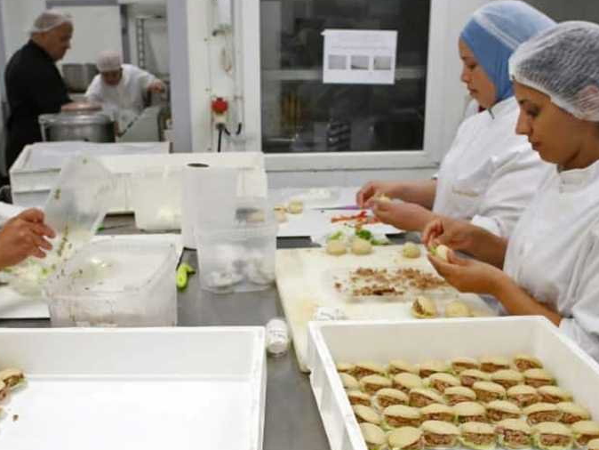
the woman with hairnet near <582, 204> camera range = 2.0 meters
